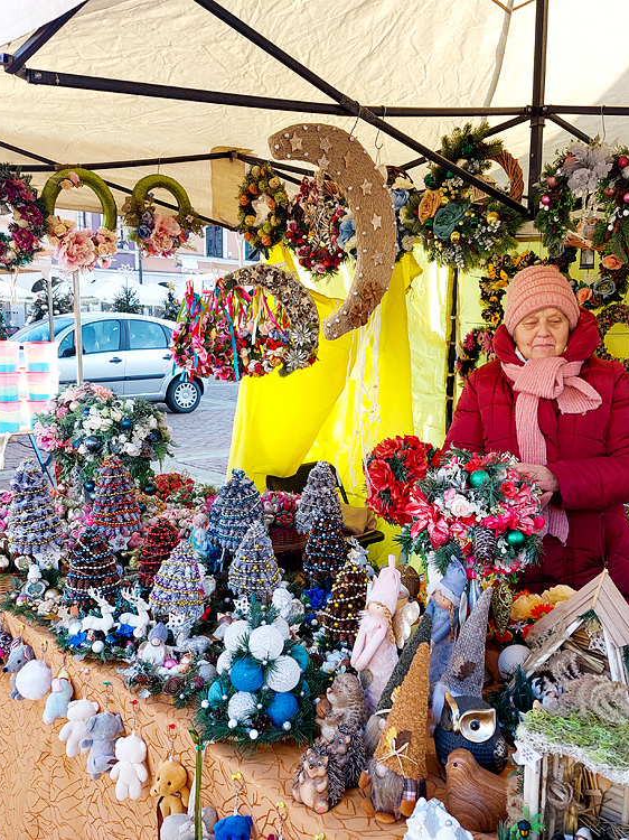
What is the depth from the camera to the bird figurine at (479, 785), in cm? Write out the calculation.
Edges: (468, 750), (468, 830)
True span across the line of sight ≈ 14.8 cm
Span in the image = 830 − 750 = 80 px
Focal length ≈ 660 px
Distance from the camera = focal length × true span ÷ span in the image = 660 × 14.8 ÷ 80 = 122.1 cm
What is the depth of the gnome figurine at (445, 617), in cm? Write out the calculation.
Edges: (436, 567), (430, 689)
True span across the line of sight ≈ 28.0 cm
Span in the image = √((436 − 430)² + (689 − 567)²) = 122 px
Distance from the camera = focal length × true span ÷ span in the image = 660 × 28.0 ÷ 122 = 151.5 cm
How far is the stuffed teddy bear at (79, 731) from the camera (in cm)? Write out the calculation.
Edges: (84, 698), (70, 757)
True span across the line of sight ≈ 18.7 cm
Span in the image = √((84 − 70)² + (757 − 698)²) = 61 px
Distance from the camera = focal length × true span ÷ span in the image = 660 × 18.7 ÷ 61 = 202.3 cm
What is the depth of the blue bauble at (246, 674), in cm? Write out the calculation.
Edges: (247, 655), (247, 692)
True span across the line of sight ≈ 8.6 cm
Span in the image = 692 − 655 = 37 px
Distance from the camera = focal length × true span ÷ span in the image = 660 × 8.6 ÷ 37 = 153.4 cm
